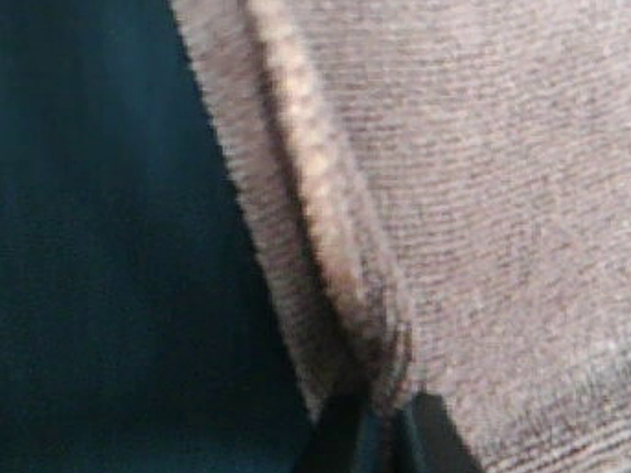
Question: Tell me how far into the scene point x=560, y=159 sits, measured from the camera.
Answer: 13.7 centimetres

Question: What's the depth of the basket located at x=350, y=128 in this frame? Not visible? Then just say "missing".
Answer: missing

Question: Can you tell how far the hem located at x=328, y=236 is from the camera? Not visible? Then just say "missing".
Answer: 11.7 centimetres

